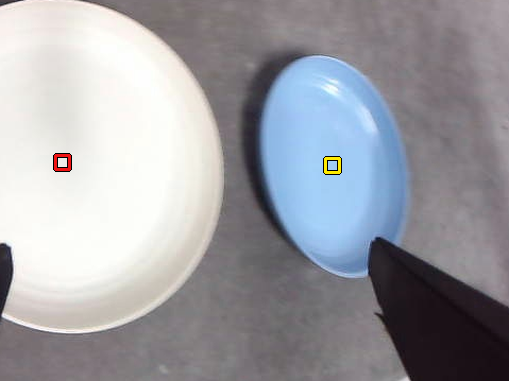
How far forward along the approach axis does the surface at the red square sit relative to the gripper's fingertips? 18.1 cm forward.
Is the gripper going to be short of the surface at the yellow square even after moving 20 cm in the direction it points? Yes.
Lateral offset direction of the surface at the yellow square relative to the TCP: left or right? I'm going with right.
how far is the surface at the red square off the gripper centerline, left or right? Roughly 8.5 cm left for the surface at the red square.
